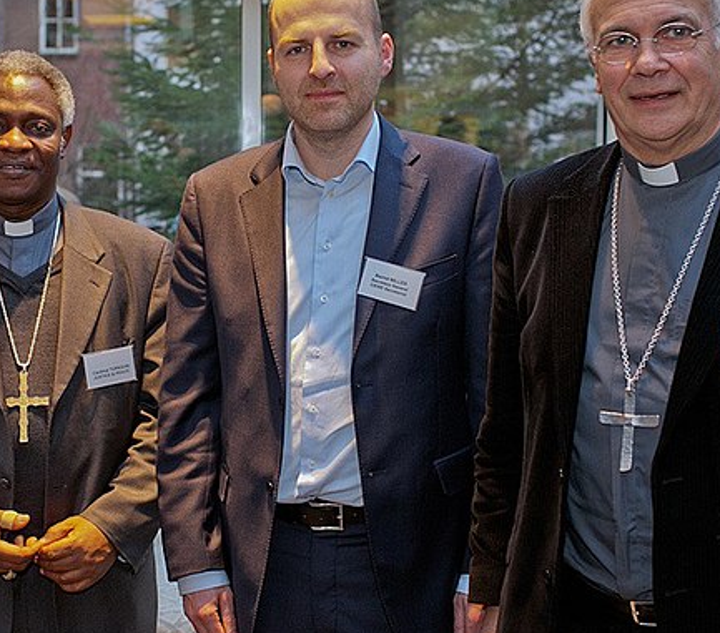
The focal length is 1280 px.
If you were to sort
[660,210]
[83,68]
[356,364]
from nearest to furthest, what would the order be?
[660,210] < [356,364] < [83,68]

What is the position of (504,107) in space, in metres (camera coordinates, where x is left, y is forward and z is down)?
(-0.54, 4.75, -0.78)

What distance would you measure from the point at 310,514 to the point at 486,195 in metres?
0.63

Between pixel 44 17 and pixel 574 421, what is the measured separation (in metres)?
3.45

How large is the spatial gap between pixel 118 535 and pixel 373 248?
0.72 m

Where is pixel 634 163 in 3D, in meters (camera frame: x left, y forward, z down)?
(-0.39, 1.83, -0.22)

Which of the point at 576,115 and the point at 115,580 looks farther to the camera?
the point at 576,115

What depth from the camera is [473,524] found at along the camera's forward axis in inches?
81.4

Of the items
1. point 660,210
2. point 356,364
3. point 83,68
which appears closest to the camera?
point 660,210

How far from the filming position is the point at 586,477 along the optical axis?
1.82 metres

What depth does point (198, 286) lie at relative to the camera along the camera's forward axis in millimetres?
2276

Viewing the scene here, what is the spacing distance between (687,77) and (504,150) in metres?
3.06

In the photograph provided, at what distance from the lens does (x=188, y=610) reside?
2274mm

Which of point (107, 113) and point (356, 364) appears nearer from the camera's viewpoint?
point (356, 364)

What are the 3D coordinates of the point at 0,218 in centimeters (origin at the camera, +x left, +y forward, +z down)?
(69, 247, -19)

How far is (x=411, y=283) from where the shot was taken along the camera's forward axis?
2.16 m

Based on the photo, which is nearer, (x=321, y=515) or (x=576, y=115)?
(x=321, y=515)

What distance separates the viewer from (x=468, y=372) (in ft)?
7.24

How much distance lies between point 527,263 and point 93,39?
10.3 feet

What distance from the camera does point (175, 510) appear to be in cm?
223

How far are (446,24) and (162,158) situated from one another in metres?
1.16

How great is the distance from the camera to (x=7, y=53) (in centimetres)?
252

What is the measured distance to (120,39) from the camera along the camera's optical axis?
15.3 ft
